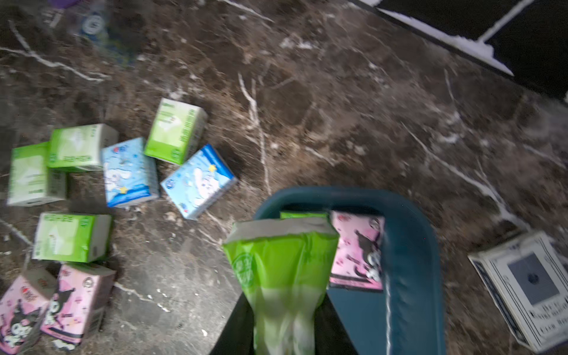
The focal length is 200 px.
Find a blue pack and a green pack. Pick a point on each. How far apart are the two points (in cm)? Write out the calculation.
Blue pack: pixel (204, 178), depth ~ 23.4 cm
Green pack: pixel (180, 120), depth ~ 24.6 cm
Difference across the image ~ 7.5 cm
Depth difference = 24.6 - 23.4 = 1.2 cm
Total distance = sqrt(difference across the image**2 + depth difference**2) = sqrt(7.5**2 + 1.2**2) = 7.6 cm
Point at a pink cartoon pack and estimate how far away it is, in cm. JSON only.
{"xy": [74, 317], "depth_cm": 22.4}
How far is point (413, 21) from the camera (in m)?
0.280
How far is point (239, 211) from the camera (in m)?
0.252
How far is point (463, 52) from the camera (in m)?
0.263
